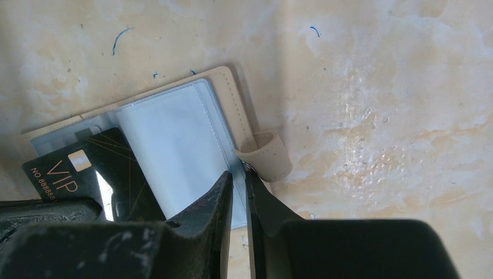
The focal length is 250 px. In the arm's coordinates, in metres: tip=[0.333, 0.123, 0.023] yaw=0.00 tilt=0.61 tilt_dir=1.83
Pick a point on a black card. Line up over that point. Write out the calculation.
Black card: at (91, 170)
Spot straight below the gripper: (242, 171)
Gap right in the picture: about -0.087 m
Gap up in the picture: about 0.003 m
Picture right, in the arm's axes = (cos(yaw), sin(yaw)) = (cos(0.00), sin(0.00)) = (1.000, 0.000)
Picture up, in the arm's axes = (-sin(yaw), cos(yaw)) = (0.000, 1.000)
Move = gap right * picture right + gap up * picture up = -0.087 * (1.000, 0.000) + 0.003 * (0.000, 1.000) = (-0.087, 0.003) m
Goal = tip + move = (0.333, 0.123) + (-0.087, 0.003) = (0.246, 0.126) m
Length of the move = sqrt((-0.087)^2 + 0.003^2) = 0.087 m
Already lined up (within 0.02 m)? 0.087 >= 0.02, so no
